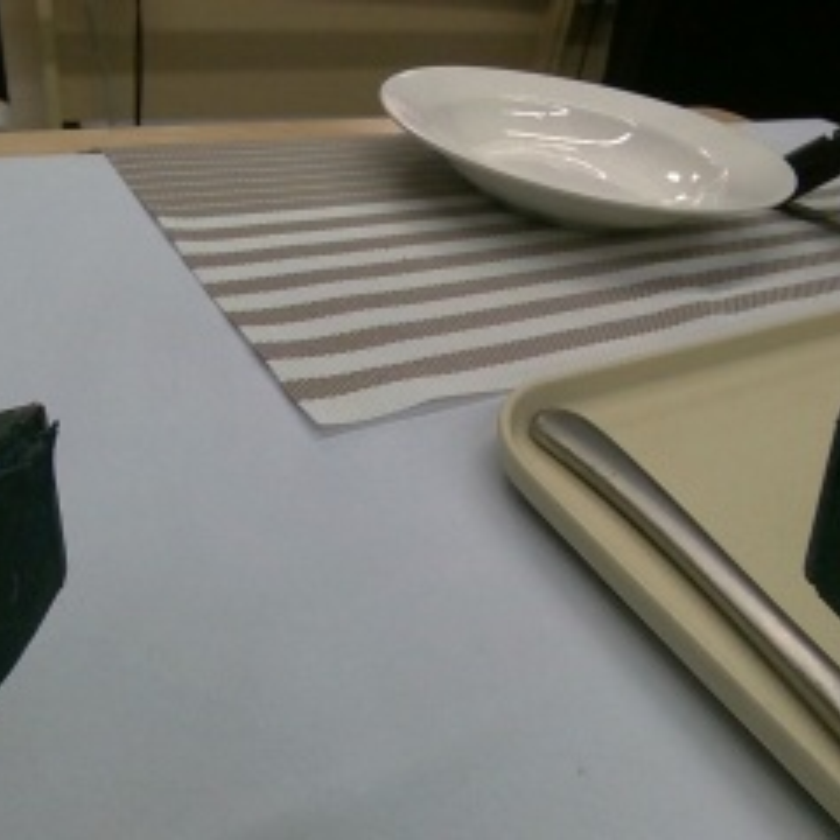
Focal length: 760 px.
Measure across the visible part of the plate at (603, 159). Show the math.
Real span ≈ 18.7 cm
Opposite edges: (394, 116), (789, 195)
Span in pixels = √((789 − 394)² + (195 − 116)²) = 403 px
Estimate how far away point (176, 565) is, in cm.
17.7
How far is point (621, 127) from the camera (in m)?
0.453
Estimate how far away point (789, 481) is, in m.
0.228
